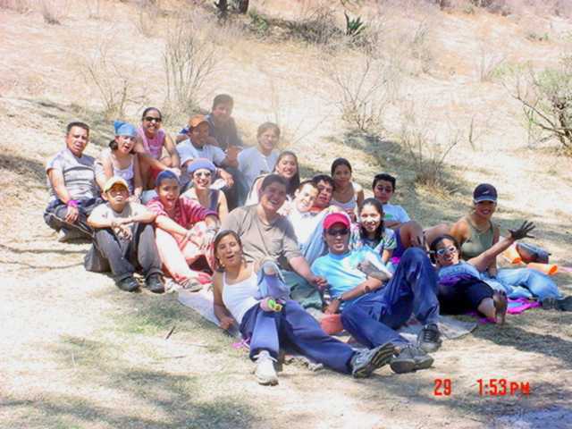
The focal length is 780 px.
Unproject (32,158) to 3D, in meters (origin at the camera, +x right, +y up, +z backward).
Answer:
(-2.45, 0.54, -7.50)

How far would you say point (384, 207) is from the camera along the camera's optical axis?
598 centimetres

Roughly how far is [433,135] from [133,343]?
7.39 meters

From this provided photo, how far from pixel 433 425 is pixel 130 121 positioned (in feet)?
22.4

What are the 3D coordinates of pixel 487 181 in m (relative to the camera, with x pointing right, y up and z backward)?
(2.48, 0.40, -9.56)

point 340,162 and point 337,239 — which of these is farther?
point 340,162

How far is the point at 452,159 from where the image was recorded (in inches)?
401

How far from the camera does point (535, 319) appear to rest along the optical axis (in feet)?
16.6

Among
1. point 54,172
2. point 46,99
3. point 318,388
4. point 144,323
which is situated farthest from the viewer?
point 46,99

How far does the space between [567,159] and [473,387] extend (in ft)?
24.6

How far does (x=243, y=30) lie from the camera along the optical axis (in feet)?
49.2

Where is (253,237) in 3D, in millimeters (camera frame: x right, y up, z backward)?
(-213, -149, -5086)

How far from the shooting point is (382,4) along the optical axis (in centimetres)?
1977

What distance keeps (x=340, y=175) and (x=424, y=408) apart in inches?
111

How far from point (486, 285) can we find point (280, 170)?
1825 millimetres

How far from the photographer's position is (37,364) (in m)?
3.99

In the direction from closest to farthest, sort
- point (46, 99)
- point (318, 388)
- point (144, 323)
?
1. point (318, 388)
2. point (144, 323)
3. point (46, 99)

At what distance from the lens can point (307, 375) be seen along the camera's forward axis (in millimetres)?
4090

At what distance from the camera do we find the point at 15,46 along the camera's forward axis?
10914mm

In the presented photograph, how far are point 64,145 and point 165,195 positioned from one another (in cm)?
296

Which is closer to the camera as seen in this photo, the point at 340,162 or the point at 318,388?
the point at 318,388

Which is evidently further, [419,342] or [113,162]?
[113,162]

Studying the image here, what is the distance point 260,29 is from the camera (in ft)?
50.3
